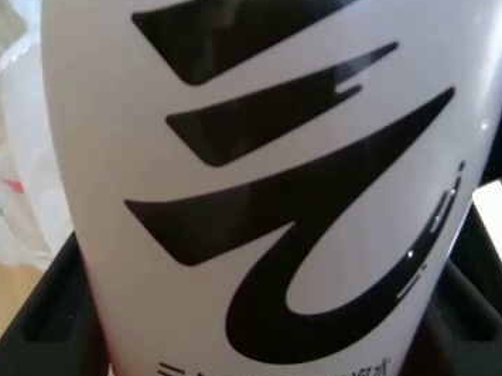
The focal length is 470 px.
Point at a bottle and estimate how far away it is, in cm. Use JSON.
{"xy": [276, 95], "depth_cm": 5.2}
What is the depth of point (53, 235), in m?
0.252
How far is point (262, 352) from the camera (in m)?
0.070
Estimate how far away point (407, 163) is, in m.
0.057
